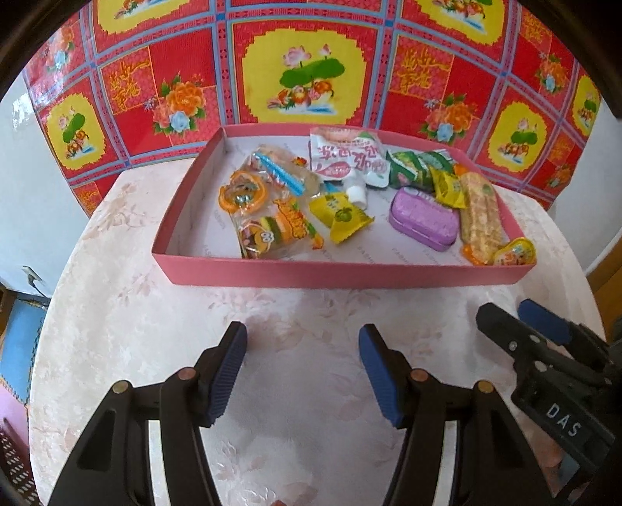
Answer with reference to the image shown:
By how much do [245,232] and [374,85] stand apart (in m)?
0.19

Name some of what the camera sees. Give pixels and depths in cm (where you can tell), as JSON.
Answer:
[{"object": "long cracker pack", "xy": [480, 212], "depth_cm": 15.3}, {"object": "purple tin", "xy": [424, 222], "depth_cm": 15.6}, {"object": "burger gummy bag", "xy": [278, 230], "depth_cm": 13.7}, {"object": "white pouch", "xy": [346, 158], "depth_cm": 18.0}, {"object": "shallow pink box", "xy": [338, 274], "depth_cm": 12.5}, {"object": "round jelly cup", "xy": [515, 253]}]

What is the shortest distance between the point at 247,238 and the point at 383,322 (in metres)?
0.09

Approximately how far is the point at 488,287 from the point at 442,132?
0.596ft

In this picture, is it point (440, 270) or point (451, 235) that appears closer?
point (440, 270)

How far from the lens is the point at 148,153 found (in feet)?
0.71

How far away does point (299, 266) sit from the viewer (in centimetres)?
11.8

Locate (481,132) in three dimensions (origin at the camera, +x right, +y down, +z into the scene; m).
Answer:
(0.222, -0.163, 0.194)

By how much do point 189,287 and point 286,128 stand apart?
0.18 m

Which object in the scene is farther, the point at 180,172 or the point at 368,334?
the point at 180,172

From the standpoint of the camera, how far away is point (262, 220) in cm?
14.1

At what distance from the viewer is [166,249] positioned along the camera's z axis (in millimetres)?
129

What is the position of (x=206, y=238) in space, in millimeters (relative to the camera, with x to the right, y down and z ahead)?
(-68, -20, 160)

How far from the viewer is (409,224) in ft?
0.53

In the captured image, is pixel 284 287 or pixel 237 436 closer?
pixel 237 436

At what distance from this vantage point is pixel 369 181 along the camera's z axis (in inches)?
7.31

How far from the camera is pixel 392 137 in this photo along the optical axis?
218 millimetres

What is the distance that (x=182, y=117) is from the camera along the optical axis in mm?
190
